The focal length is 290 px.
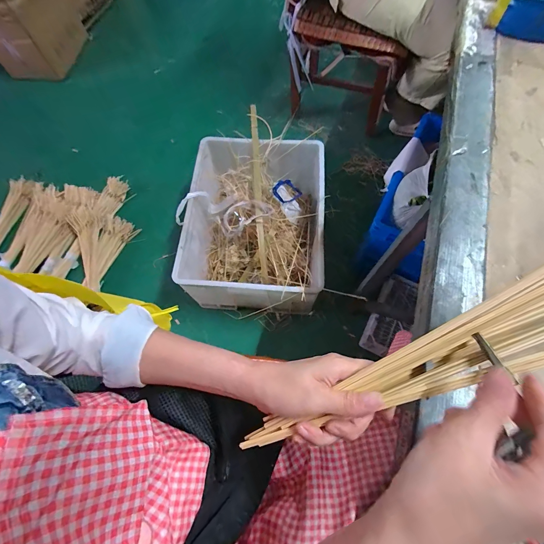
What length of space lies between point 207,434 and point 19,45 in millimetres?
1771

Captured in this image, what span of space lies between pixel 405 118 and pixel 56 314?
1496 mm

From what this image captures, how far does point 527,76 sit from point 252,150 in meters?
0.70

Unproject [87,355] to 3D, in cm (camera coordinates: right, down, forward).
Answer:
(-19.5, 8.8, 30.1)

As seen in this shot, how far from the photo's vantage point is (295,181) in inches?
42.60

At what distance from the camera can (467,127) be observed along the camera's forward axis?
16.99 inches

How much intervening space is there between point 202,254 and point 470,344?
0.82 meters

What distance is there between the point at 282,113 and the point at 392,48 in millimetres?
637

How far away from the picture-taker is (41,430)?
0.523 feet

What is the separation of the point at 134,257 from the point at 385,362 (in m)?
1.09

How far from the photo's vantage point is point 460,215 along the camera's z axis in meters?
0.37

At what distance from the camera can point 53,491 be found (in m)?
0.16

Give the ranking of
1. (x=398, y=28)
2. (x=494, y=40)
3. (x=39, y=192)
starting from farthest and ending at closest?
(x=39, y=192)
(x=398, y=28)
(x=494, y=40)

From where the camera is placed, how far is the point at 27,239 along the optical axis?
1076mm

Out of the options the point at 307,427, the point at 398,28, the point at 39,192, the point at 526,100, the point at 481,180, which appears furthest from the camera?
the point at 39,192

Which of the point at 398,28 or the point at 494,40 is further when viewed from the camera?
the point at 398,28

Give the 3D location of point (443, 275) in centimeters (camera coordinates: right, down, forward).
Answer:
(20.4, 0.5, 33.9)

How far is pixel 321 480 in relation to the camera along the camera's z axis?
33.0cm

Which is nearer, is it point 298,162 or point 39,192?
point 298,162

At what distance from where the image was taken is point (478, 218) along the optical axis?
0.37m

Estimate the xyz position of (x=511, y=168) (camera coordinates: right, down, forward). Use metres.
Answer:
(0.337, -0.146, 0.402)

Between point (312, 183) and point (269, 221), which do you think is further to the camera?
point (312, 183)

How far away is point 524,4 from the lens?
513 millimetres
